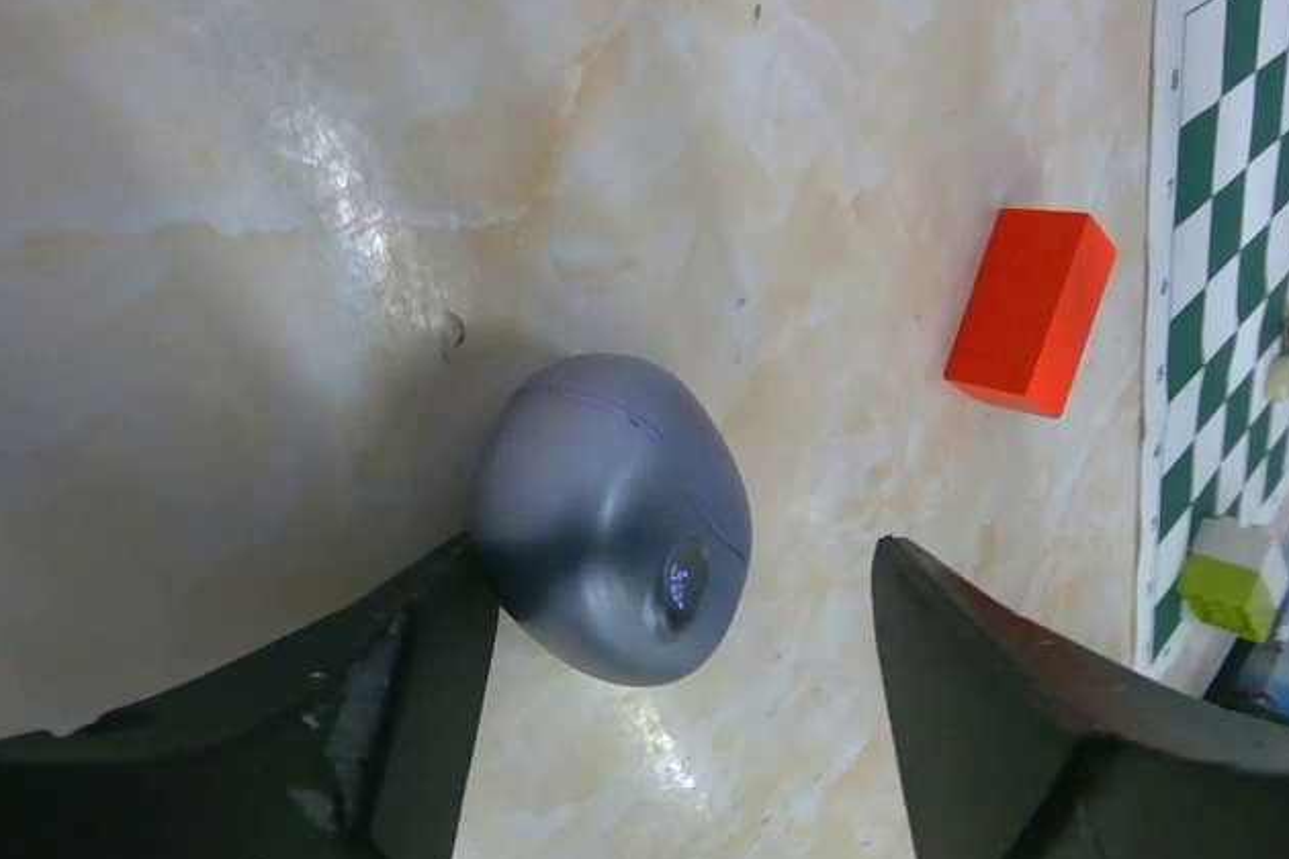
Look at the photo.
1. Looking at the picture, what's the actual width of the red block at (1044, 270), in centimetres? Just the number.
3.2
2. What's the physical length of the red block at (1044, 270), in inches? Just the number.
2.1
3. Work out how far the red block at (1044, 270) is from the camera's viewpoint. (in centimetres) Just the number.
23.0
